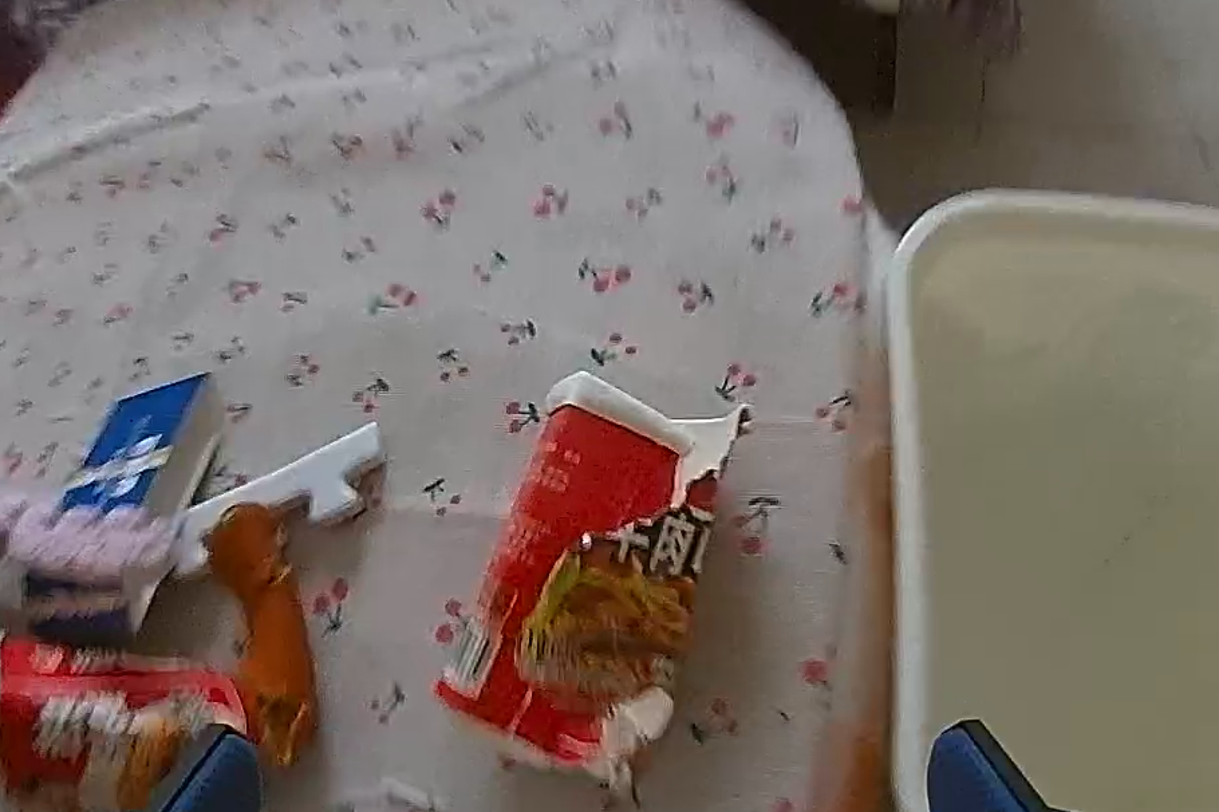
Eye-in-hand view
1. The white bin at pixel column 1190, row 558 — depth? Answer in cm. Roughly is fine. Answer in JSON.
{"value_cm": 35}
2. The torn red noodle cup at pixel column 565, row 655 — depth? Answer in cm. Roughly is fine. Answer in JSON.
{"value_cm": 19}
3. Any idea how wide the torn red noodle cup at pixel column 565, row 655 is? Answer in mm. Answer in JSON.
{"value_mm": 50}
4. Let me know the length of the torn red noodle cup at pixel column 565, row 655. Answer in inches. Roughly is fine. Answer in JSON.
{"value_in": 4}
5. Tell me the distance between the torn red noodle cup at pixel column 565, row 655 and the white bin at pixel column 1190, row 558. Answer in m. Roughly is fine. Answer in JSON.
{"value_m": 0.36}
